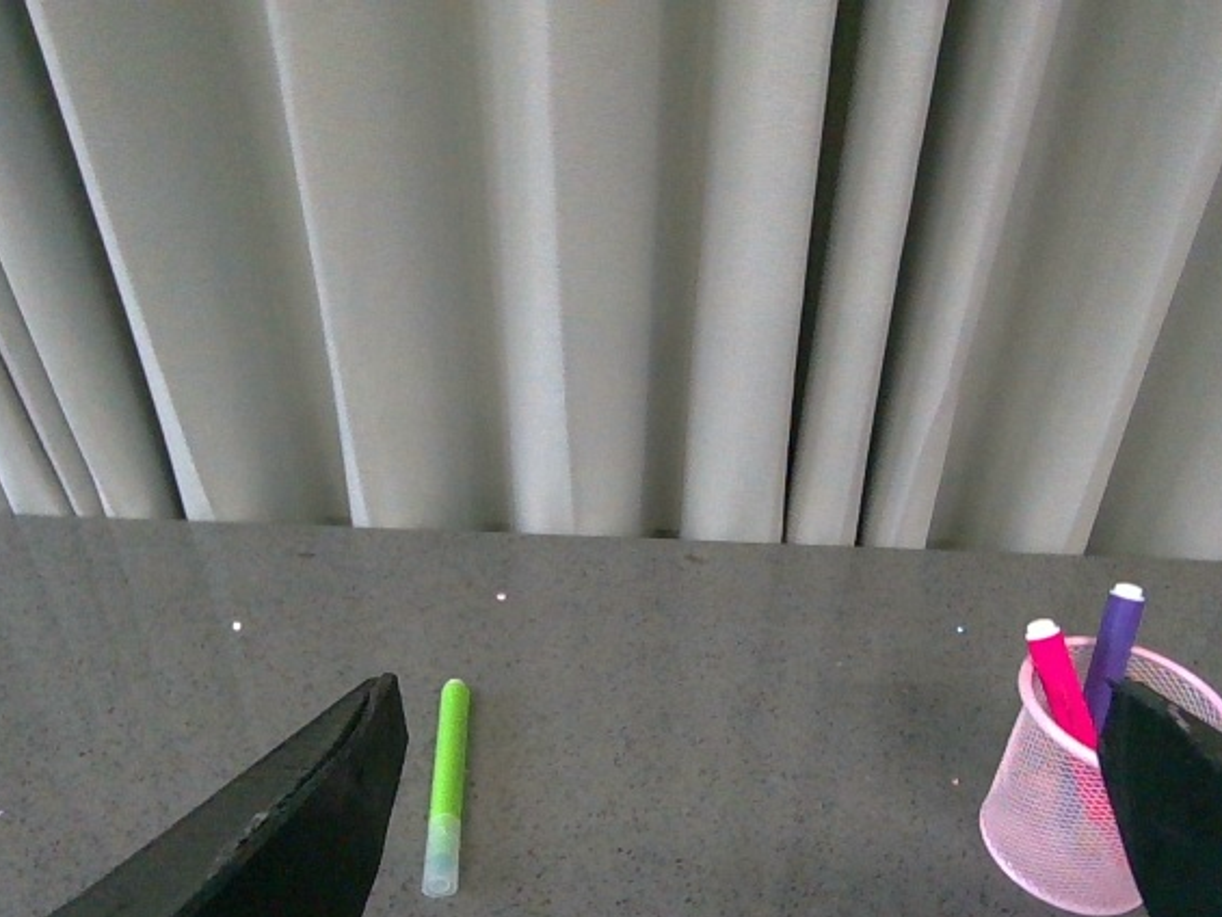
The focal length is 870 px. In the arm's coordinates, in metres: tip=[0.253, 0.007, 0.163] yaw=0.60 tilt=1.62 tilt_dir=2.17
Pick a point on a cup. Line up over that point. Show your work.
Cup: at (1067, 812)
Where the gripper would land: below the image
Gap right in the image ≈ 0.173 m
Gap up in the image ≈ 0.193 m
Image right, in the arm's axes = (cos(yaw), sin(yaw)) = (cos(0.60), sin(0.60)) = (0.825, 0.565)
Image up, in the arm's axes = (-sin(yaw), cos(yaw)) = (-0.565, 0.825)
Move = gap right · image right + gap up · image up = 0.173 · (0.825, 0.565) + 0.193 · (-0.565, 0.825) = (0.034, 0.257) m
Goal = tip + move = (0.253, 0.007) + (0.034, 0.257) = (0.287, 0.264) m
Distance to move = √(0.034² + 0.257²) = 0.259 m
Lined up already (within 0.02 m)? 0.259 ≥ 0.02, so no
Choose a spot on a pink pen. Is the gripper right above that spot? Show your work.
Pink pen: at (1056, 682)
Where the gripper would land: below the image
Gap right in the image ≈ 0.163 m
Gap up in the image ≈ 0.212 m
Image right, in the arm's axes = (cos(yaw), sin(yaw)) = (cos(0.60), sin(0.60)) = (0.825, 0.565)
Image up, in the arm's axes = (-sin(yaw), cos(yaw)) = (-0.565, 0.825)
Move = gap right · image right + gap up · image up = 0.163 · (0.825, 0.565) + 0.212 · (-0.565, 0.825) = (0.015, 0.267) m
Goal = tip + move = (0.253, 0.007) + (0.015, 0.267) = (0.268, 0.274) m
Distance to move = √(0.015² + 0.267²) = 0.267 m
Lined up (within 0.02 m)? 0.267 ≥ 0.02, so no
